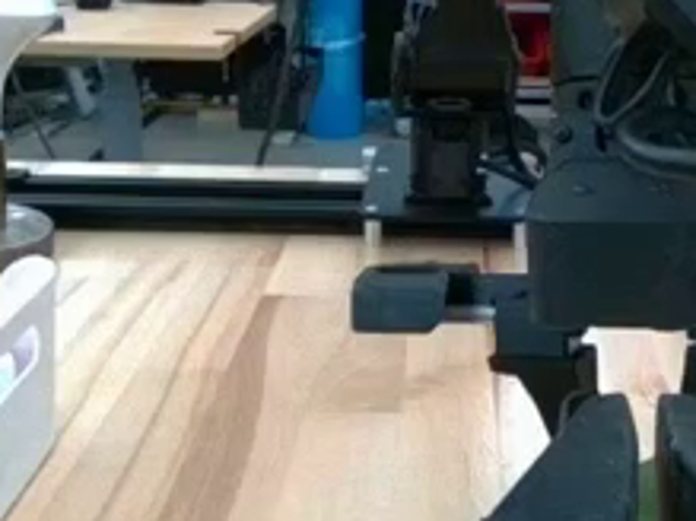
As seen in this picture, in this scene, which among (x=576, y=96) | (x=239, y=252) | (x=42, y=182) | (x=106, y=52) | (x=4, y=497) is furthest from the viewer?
(x=106, y=52)

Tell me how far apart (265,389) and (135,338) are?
102 millimetres

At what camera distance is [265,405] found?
1.717 feet

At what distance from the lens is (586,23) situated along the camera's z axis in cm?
30.9

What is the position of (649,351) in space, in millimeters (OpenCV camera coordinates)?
(171, 51, 563)

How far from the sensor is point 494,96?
2.316ft

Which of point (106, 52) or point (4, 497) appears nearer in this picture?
point (4, 497)

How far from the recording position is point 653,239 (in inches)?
10.39

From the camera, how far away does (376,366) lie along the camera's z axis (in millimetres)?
558

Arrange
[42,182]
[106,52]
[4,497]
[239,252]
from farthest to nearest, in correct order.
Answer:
1. [106,52]
2. [42,182]
3. [239,252]
4. [4,497]

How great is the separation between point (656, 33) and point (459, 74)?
42.3cm

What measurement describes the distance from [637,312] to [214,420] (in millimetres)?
278

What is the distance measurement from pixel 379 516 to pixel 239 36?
1822 millimetres

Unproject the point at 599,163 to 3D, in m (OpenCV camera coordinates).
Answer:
(0.071, -0.027, 0.284)

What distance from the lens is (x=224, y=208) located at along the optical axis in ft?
2.584

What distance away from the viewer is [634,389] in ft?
1.713

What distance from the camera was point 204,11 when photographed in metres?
2.503

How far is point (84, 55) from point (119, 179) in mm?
1229

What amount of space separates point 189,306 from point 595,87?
0.384 metres

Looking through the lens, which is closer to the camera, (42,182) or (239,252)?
(239,252)

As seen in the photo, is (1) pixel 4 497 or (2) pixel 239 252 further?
(2) pixel 239 252

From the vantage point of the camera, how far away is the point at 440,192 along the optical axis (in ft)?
2.451

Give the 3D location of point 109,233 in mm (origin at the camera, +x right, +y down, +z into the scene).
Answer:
(-162, -19, 774)
